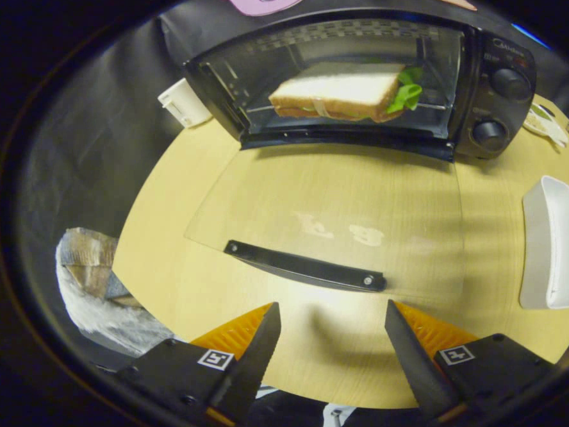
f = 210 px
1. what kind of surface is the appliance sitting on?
it's sitting on a pale, wood-look table with a curved edge.
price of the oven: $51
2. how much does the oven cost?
the oven costs $51.
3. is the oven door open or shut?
the oven door is open, folded down toward the gripper.
4. Let me check the distance from the round pale wooden table at x=175, y=196 to the black handle bar at x=307, y=266. Give it in centimeters.
30.0 cm
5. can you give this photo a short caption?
sandwich in a toaster oven
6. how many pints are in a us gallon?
there are 8 pints in a us gallon.
